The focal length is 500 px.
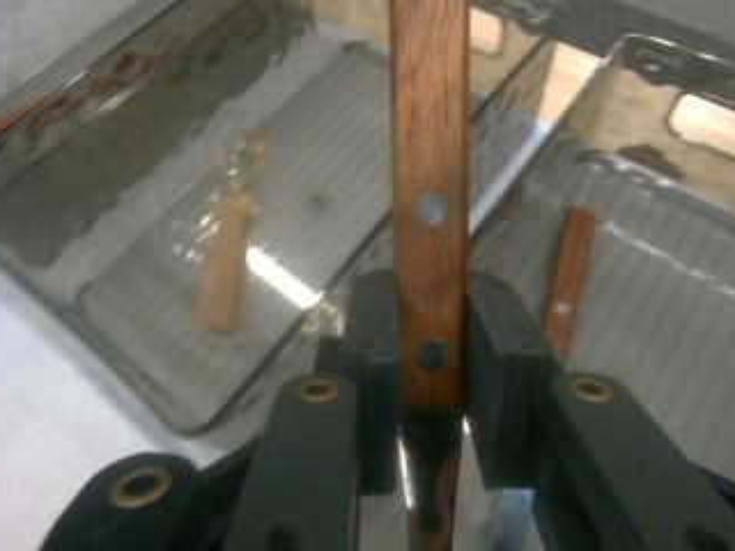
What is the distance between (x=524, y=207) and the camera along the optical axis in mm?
235

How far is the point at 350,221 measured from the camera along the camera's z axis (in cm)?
28.7

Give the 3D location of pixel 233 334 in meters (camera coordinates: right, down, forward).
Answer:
(-0.069, 0.030, 0.261)

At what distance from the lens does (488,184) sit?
11.20 inches

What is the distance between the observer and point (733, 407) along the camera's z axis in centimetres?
21.9

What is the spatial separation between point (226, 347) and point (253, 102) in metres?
0.159

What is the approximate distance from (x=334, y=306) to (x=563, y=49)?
0.186 metres

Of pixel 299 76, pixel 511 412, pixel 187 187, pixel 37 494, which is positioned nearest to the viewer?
pixel 511 412

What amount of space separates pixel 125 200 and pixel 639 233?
0.282m

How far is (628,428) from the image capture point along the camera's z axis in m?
0.060

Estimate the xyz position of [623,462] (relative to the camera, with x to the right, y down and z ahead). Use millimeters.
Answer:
(28, 21, 54)

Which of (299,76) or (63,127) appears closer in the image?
(63,127)

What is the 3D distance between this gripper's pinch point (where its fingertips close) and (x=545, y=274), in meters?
0.167

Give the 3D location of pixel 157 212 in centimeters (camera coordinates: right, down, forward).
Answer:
(-12.4, -3.7, 29.9)

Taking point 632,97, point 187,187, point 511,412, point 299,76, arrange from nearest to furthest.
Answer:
point 511,412 → point 632,97 → point 187,187 → point 299,76

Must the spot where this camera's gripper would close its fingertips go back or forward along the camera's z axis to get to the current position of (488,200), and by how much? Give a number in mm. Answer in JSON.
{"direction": "forward", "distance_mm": 171}

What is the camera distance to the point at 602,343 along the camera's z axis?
239 millimetres

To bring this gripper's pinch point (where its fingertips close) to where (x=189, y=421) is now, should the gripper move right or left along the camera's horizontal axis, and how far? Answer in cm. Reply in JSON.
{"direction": "left", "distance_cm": 9.8}

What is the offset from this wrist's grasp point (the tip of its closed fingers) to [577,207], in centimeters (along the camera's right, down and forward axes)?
(9.8, -4.2, 14.6)

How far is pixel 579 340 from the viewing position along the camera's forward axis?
240 mm

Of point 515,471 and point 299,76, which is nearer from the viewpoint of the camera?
point 515,471

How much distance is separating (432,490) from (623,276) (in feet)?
0.678

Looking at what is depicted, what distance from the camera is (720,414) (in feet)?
0.716

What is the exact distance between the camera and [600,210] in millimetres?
274

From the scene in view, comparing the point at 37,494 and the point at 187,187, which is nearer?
the point at 37,494
